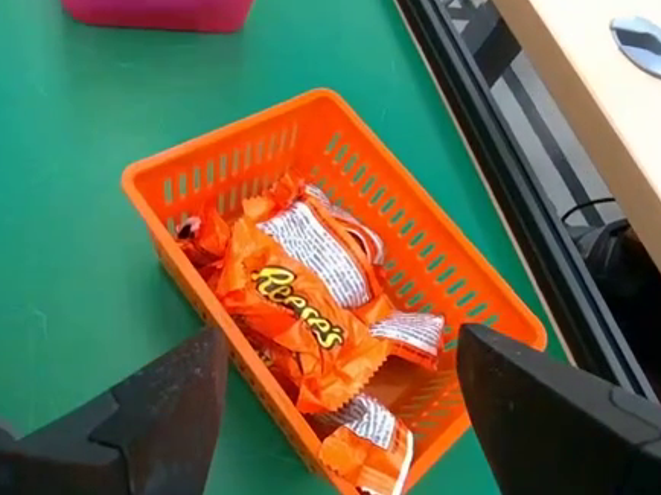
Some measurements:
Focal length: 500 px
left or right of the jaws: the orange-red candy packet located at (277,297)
left

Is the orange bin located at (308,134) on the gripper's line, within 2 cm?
No

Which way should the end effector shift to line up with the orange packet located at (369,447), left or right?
right

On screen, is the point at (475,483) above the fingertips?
No

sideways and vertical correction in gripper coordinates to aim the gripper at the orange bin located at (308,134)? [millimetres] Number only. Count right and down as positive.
(-2, -32)

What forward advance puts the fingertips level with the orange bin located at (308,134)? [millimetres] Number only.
155

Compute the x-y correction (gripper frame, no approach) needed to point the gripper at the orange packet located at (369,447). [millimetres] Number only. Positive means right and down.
(15, 57)

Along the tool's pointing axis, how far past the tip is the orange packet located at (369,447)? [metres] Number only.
0.037

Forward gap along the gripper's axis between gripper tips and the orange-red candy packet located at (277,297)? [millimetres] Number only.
77

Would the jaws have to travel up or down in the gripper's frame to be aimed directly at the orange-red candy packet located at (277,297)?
down

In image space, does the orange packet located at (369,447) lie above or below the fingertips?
Below

